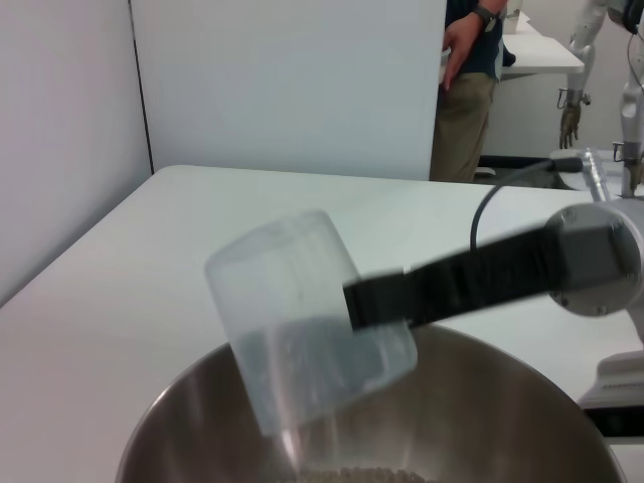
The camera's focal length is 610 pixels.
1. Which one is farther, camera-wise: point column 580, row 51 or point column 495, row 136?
point column 495, row 136
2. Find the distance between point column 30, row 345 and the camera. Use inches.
19.4
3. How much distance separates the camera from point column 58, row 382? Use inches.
17.9
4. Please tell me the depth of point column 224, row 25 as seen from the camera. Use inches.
29.8
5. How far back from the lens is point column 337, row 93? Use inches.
30.4
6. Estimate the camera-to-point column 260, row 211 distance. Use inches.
27.8
